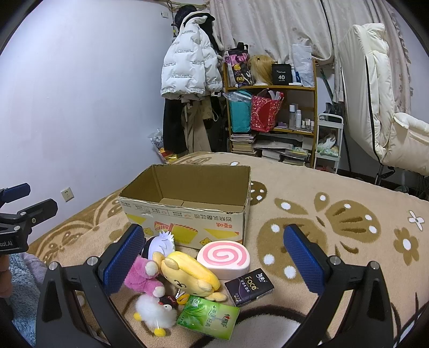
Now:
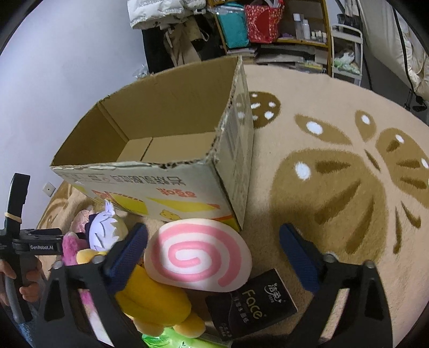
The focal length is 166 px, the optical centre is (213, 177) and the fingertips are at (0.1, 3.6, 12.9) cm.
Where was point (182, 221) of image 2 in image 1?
[219, 241]
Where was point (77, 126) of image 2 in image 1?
[138, 177]
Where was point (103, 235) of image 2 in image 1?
[165, 248]
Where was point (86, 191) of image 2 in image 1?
[144, 221]
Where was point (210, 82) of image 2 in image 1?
[232, 177]
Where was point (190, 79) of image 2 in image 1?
[221, 173]
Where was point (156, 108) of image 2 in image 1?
[194, 183]
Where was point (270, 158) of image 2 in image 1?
[258, 221]
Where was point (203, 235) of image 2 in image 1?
[229, 246]
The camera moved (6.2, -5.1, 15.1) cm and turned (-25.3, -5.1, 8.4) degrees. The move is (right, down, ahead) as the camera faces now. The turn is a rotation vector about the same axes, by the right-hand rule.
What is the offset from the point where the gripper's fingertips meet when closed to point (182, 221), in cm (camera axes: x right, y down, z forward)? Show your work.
Same point in image 1: (219, 241)
Lens distortion: small
Without the rotation = (219, 241) rotated by (25.3, 5.1, -8.4) degrees = (237, 163)
Shift in y = 163 - 221 = -58 px
Pixels from centre = 163 - 177 = -14 px
Depth = (focal length · move down - pixels from centre · move ahead) / shift = (166 · (-5.1) - (-14) · 15.1) / (-58) = (-846.6 - (-211.4)) / (-58) = -635.2 / (-58) = 11.0 cm
Right of the camera = (x - centre x) · depth / focal length = (182 - 213) · 11.0 / 166 = -2.1 cm
Down from the camera = (y - centre y) · depth / focal length = (221 - 177) · 11.0 / 166 = 2.9 cm
Offset = (right, down, depth) - fingertips = (-2.1, 2.9, 11.0) - (0.1, 3.6, 12.9) = (-2.2, -0.7, -1.9) cm
Between the fingers? maybe
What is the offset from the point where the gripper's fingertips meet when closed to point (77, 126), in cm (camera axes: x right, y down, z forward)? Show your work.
Same point in image 1: (138, 177)
Lens distortion: too large to triangulate
Estimated depth ≈ 18.3 cm
Right of the camera ≈ -21.2 cm
Down from the camera ≈ -7.9 cm
Offset = (right, down, depth) - fingertips = (-21.2, -7.9, 18.3) - (0.1, 3.6, 12.9) = (-21.3, -11.5, 5.4) cm
Between the fingers? no
